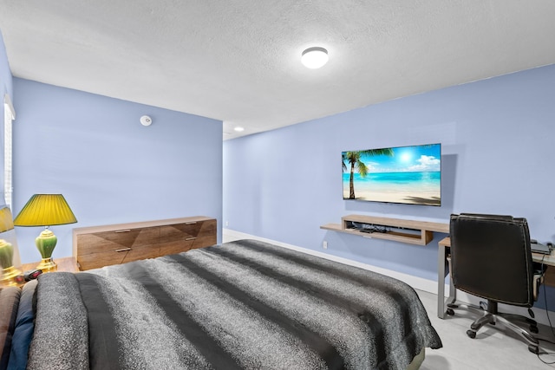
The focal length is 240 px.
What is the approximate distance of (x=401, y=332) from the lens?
1.41 metres

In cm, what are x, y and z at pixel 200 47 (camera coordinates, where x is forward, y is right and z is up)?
(206, -65, 117)

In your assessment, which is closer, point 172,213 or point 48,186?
point 48,186

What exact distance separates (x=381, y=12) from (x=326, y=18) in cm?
36

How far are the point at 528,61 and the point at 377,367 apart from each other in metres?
2.99

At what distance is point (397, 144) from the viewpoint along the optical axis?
11.2ft

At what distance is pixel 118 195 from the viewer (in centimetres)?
339

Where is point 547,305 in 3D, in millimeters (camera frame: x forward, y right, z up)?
(2391, 2652, -1184)

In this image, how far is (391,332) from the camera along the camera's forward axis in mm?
1318

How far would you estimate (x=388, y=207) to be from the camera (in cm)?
348

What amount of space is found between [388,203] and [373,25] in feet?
7.71

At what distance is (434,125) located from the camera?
3.07 metres

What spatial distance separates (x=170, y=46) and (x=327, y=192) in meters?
3.07

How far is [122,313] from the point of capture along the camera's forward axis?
1.19 m

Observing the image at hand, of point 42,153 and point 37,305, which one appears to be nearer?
point 37,305

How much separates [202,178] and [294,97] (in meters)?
2.12

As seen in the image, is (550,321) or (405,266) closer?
(550,321)

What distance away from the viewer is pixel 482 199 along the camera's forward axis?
273cm

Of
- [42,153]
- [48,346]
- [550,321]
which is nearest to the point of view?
[48,346]

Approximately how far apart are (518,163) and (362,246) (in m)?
2.08

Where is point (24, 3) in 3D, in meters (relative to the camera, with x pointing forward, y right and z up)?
(1.56, -1.62, 1.17)

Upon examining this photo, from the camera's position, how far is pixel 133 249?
121 inches

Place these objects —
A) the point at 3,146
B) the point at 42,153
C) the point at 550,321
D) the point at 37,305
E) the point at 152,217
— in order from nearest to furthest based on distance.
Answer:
the point at 37,305
the point at 3,146
the point at 550,321
the point at 42,153
the point at 152,217
